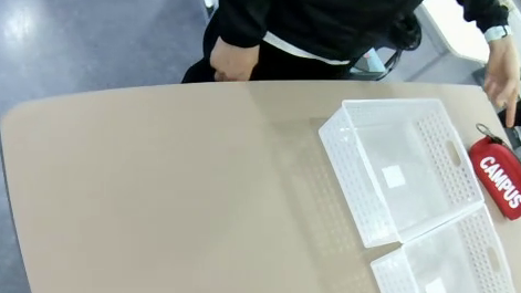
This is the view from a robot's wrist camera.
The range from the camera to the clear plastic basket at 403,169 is 68.3 cm.
